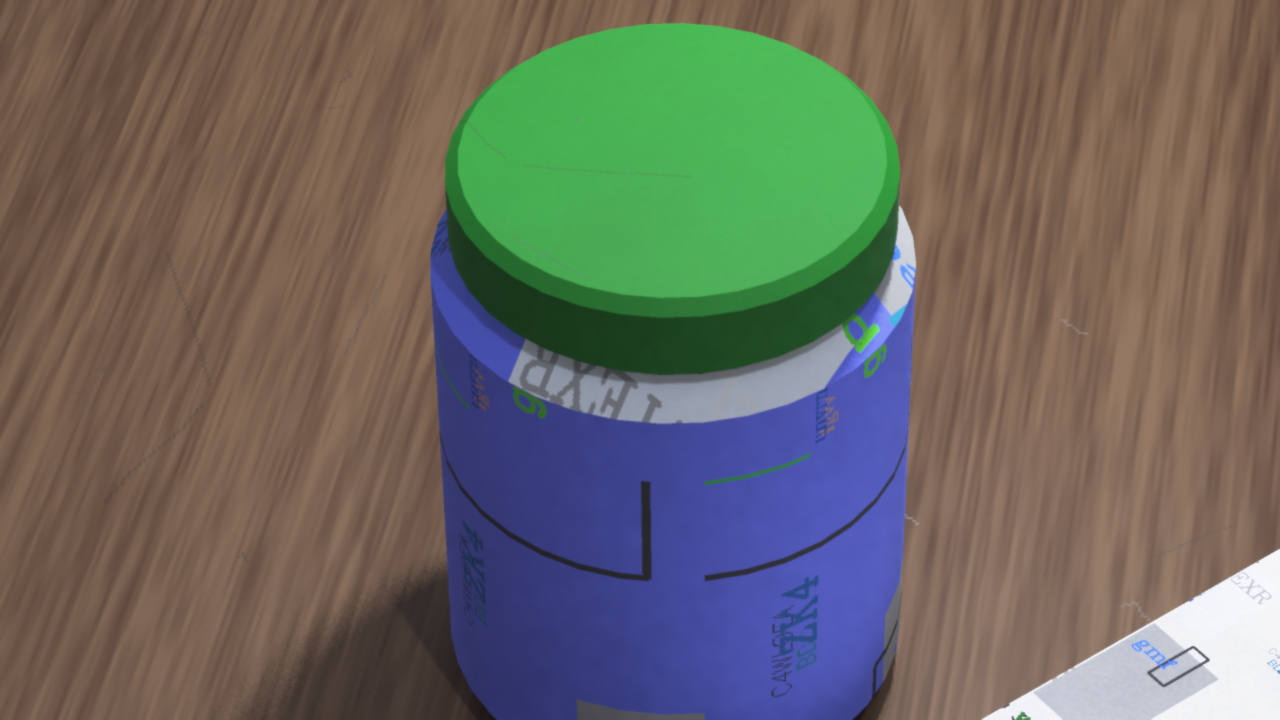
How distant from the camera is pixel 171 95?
80.2cm

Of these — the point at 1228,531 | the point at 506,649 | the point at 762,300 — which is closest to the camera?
the point at 762,300

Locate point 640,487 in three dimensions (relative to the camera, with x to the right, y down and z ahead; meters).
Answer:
(0.000, 0.019, 0.621)

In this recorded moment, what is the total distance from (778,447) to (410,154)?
18.8 cm

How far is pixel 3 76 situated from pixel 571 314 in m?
0.235

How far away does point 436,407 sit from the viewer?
0.737 metres

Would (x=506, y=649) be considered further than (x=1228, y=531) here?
No

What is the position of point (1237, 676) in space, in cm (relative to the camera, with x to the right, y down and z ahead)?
(9.6, 5.1, 67.4)

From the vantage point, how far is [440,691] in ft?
2.255

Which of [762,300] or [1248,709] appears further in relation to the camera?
[1248,709]

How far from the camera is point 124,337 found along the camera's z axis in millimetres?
752

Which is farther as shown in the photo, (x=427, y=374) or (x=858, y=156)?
(x=427, y=374)

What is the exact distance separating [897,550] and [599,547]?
58 mm

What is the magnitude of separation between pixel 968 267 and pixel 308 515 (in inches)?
5.19

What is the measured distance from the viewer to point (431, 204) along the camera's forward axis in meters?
0.778

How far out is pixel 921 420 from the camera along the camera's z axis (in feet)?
2.407

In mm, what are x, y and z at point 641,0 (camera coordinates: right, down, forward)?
(0, -70, 823)

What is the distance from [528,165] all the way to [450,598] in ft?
0.292

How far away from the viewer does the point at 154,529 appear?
2.348ft

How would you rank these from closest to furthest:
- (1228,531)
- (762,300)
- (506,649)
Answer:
(762,300) < (506,649) < (1228,531)

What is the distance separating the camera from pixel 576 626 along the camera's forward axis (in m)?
0.645

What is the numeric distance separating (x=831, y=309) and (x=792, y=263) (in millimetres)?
11

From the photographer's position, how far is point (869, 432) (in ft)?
2.077
